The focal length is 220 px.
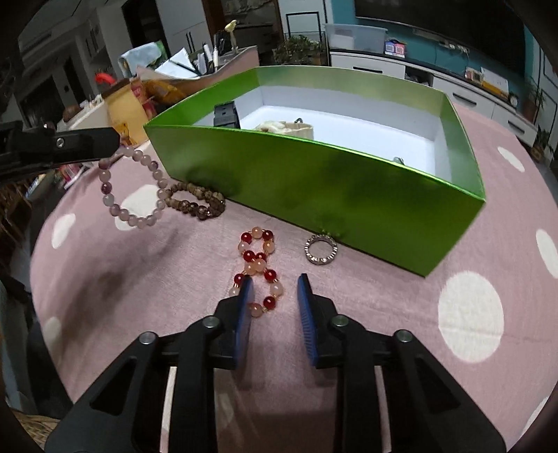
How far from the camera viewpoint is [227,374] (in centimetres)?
10.0

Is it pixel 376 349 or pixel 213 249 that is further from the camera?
pixel 213 249

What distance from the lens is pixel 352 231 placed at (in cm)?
12.7

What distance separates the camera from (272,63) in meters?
2.78

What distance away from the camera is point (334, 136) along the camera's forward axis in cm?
22.9

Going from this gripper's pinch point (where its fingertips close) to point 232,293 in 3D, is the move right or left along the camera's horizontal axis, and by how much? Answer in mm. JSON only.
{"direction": "left", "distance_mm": 30}

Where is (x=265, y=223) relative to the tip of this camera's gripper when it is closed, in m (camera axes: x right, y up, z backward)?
(-0.009, 0.039, -0.036)

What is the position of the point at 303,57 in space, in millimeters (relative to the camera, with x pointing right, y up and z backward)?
(244, 1491, -1450)

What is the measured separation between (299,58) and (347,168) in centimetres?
200.1

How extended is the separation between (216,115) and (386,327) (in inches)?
8.61

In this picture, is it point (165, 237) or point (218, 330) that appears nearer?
point (218, 330)

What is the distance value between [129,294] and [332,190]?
17.1 centimetres

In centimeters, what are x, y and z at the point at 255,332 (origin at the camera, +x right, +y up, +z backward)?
(-1.2, -6.3, -11.5)

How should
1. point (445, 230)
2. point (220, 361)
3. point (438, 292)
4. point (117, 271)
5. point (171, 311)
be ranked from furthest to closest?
1. point (117, 271)
2. point (171, 311)
3. point (438, 292)
4. point (445, 230)
5. point (220, 361)

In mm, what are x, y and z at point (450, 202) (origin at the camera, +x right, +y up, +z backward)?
(78, 11, -72)

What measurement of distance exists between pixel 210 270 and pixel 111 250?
126 mm

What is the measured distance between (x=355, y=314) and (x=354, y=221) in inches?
2.17

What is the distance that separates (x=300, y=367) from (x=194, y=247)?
11.7 cm

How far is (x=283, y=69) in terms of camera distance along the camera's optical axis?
25.0 cm

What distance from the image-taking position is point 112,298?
139 mm

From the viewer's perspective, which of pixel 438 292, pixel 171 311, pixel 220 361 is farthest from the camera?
pixel 171 311

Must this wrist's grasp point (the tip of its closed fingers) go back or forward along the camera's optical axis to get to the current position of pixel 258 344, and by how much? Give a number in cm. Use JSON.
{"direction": "back", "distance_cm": 1.9}

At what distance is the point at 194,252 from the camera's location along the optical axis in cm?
15.8

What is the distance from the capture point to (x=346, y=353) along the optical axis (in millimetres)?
59

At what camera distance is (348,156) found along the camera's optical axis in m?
0.09

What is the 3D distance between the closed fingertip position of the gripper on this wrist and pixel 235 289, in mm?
28

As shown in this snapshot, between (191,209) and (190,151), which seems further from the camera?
(191,209)
